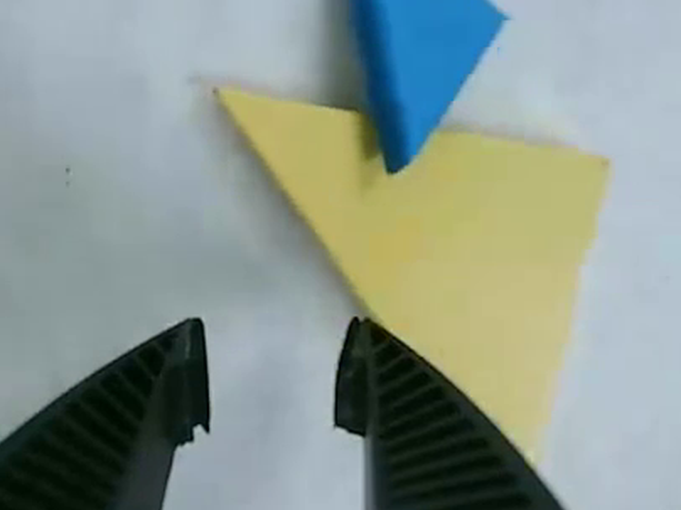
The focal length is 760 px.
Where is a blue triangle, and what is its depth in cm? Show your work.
Position in the image: (413, 24)
Edges: (356, 35), (497, 7)
Size in the image = sqrt((497 - 356)**2 + (35 - 7)**2) = 144 px
True size ~ 2.5 cm
Distance from the camera = focal length * true size / size in the image = 760 * 2.5 / 144 = 13.2 cm
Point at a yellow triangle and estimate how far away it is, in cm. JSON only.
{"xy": [447, 228], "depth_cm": 14.1}
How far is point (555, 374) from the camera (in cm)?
14.6
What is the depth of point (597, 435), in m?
0.153
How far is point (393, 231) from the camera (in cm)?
14.1
